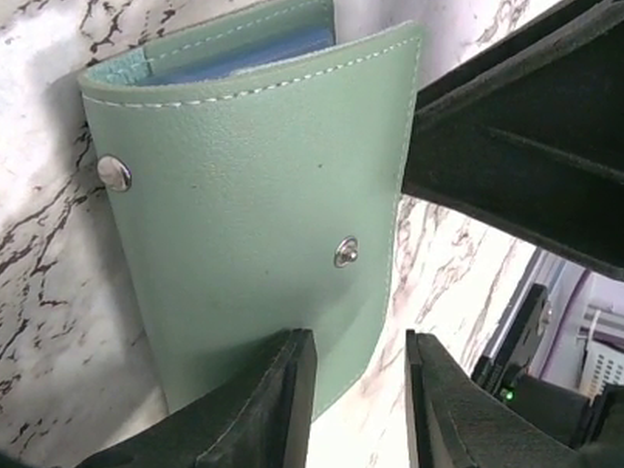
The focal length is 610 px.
<question>Point (x=459, y=180) vs point (x=73, y=270): how much deeper into the scene is the first?</question>
<answer>1.8 inches</answer>
<question>Depth check: which is nearer the camera, point (x=234, y=17) or point (x=434, y=293)?</question>
<answer>Point (x=234, y=17)</answer>
<question>How far does point (x=432, y=2) lie from the point of view of this shot?</question>
<answer>8.1 inches</answer>
